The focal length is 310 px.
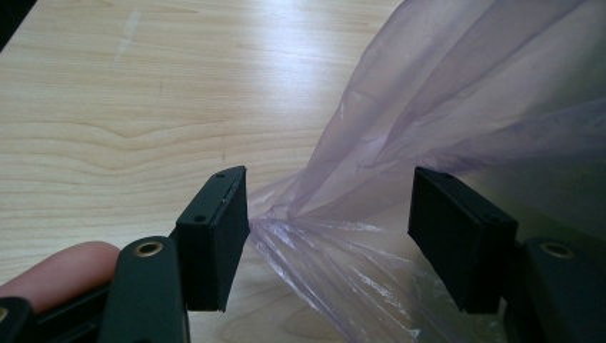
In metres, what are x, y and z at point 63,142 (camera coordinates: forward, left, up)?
(0.180, 0.140, 0.017)

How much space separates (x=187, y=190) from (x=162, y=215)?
0.019m

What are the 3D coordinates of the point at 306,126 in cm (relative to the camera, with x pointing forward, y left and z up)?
(22.1, -0.2, 3.2)

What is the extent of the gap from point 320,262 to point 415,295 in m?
0.048

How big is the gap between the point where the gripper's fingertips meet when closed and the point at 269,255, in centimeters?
6.4

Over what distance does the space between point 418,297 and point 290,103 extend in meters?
0.154

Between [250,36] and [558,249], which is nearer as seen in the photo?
[558,249]

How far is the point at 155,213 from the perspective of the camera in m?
0.164

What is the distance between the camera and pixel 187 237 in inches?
2.80

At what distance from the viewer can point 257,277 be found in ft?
0.504

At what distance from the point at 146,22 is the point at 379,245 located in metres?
0.260

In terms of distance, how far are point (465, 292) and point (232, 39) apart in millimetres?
263

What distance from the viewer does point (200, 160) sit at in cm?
18.9

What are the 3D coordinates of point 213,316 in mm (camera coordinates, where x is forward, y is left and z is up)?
(141, 41, -66)

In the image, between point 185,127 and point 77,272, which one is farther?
point 185,127

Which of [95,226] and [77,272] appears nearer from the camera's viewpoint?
[77,272]

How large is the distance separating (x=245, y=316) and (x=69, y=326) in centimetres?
9.1

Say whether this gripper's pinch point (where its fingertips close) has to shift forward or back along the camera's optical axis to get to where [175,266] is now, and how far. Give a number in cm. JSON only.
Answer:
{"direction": "back", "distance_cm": 5.2}

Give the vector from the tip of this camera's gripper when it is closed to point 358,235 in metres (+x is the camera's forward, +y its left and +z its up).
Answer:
(0.059, -0.021, -0.028)

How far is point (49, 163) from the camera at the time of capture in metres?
0.170

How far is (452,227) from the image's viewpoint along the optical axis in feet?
0.262

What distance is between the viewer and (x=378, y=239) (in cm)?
17.1

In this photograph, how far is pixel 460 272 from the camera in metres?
0.075

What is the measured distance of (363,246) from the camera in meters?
0.169

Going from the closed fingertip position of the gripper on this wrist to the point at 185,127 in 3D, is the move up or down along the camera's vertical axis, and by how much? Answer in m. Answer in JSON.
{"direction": "up", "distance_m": 0.036}

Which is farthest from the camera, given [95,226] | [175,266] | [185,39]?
[185,39]

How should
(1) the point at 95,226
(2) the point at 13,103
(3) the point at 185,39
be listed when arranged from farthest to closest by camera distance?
(3) the point at 185,39 → (2) the point at 13,103 → (1) the point at 95,226
